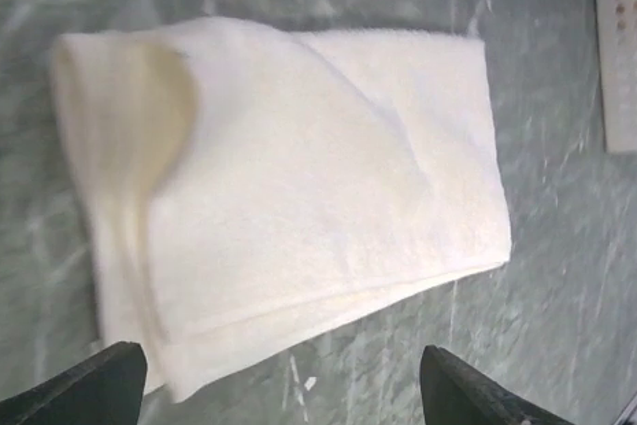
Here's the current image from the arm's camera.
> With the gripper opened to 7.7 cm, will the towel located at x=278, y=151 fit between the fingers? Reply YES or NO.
NO
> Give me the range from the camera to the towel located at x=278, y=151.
0.291 m
